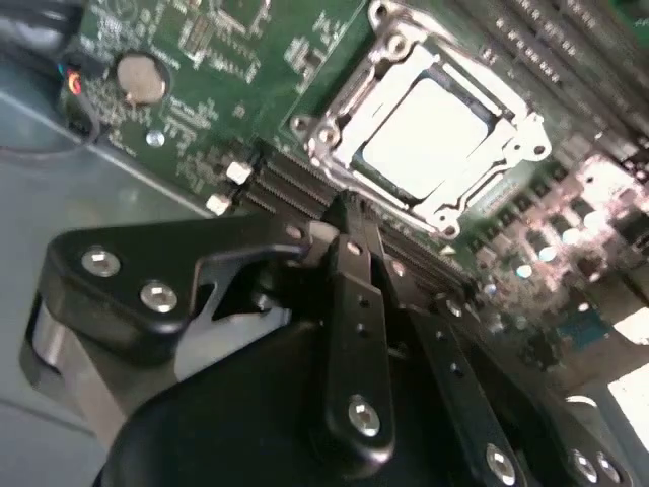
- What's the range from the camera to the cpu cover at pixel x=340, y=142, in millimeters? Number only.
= 179
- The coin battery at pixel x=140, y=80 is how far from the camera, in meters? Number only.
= 0.169
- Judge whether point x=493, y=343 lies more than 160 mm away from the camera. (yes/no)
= No.
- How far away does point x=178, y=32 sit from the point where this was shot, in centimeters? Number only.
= 16.3
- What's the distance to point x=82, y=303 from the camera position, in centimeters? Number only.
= 6.6
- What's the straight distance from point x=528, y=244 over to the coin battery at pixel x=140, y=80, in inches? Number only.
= 8.0
